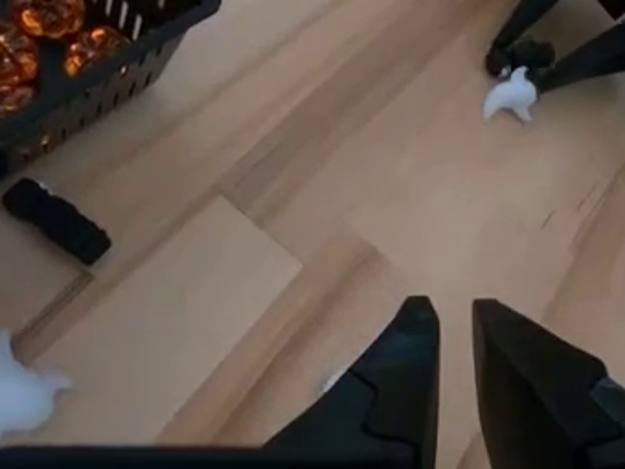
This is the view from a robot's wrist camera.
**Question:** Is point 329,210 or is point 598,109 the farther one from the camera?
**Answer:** point 598,109

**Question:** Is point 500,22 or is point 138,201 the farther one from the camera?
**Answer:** point 500,22

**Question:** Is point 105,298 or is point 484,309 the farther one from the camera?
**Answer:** point 105,298

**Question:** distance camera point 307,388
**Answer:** 215 mm

